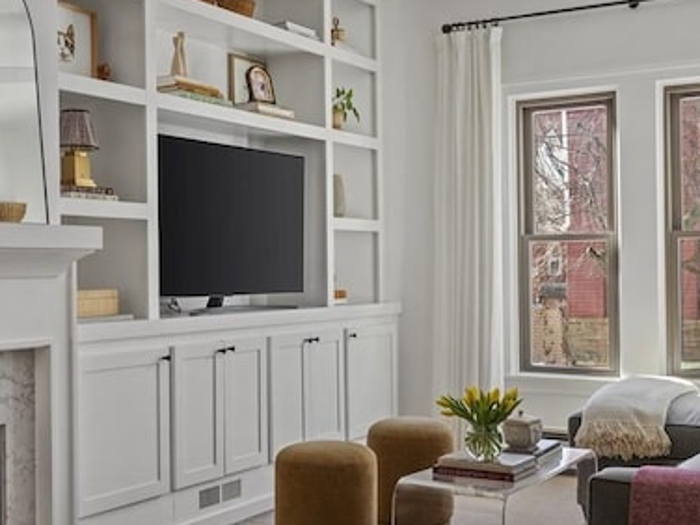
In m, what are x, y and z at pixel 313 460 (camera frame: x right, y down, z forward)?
(-0.13, 0.73, 3.75)

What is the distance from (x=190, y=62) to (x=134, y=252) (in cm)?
126

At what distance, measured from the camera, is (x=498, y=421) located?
3700 millimetres

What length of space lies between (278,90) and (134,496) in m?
2.55

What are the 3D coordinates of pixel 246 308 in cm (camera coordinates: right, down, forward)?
(-56, 25, 551)

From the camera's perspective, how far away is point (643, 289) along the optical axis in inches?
225

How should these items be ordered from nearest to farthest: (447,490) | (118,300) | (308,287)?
(447,490) → (118,300) → (308,287)

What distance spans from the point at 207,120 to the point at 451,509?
6.99ft

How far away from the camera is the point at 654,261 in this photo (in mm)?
5691

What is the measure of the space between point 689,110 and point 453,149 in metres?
1.34

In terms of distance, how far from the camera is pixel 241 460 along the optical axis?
4771mm

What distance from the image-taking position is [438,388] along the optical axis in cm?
614

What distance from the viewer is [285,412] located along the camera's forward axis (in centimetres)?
511

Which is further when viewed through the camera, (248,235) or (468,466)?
(248,235)

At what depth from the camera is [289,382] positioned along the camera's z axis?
5140mm

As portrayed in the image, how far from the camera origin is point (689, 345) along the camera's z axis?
5693 millimetres

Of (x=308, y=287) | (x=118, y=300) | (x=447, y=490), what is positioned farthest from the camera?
(x=308, y=287)

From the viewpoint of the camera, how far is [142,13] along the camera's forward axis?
434 cm

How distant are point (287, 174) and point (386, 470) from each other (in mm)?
1740

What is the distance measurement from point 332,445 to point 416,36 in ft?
10.6

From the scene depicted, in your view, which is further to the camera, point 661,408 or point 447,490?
point 661,408

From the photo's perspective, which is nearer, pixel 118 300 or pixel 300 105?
pixel 118 300

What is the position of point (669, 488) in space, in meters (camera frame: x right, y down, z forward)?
(0.83, 0.59, 2.65)
